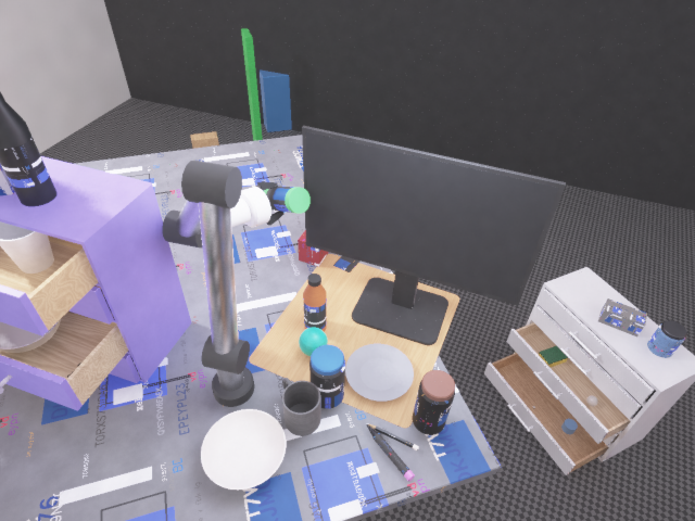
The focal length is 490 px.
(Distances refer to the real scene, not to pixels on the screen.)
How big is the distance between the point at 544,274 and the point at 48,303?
99.31 inches

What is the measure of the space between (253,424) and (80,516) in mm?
330

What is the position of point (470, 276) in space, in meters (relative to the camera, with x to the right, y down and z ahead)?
(0.274, 0.035, 1.081)

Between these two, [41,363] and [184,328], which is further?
[184,328]

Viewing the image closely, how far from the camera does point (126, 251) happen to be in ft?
2.94

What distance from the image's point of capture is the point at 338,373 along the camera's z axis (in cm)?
95.6

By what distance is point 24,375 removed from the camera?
2.834 ft

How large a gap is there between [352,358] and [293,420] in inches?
8.57

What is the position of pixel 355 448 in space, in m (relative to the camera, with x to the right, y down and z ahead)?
(0.016, 0.375, 0.968)

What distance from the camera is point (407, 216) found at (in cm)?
104.1

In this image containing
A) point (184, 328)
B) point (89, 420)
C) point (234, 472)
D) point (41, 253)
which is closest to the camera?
point (41, 253)

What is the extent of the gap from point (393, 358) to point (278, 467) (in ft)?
1.17

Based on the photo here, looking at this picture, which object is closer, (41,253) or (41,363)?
(41,253)

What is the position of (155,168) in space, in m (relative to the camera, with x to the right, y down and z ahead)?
(-0.669, -0.320, 1.696)

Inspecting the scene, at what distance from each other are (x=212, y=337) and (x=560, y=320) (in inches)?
57.98

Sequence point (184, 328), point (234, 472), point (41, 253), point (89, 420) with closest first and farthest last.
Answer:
point (41, 253)
point (234, 472)
point (89, 420)
point (184, 328)

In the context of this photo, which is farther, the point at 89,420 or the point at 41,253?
the point at 89,420

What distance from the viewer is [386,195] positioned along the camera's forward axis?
1.03m

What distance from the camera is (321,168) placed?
1045 mm

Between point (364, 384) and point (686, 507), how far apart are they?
1579 mm

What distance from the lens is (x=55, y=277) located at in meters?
0.77

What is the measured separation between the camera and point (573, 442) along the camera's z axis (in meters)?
1.98

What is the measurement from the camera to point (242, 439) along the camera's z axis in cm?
97.2
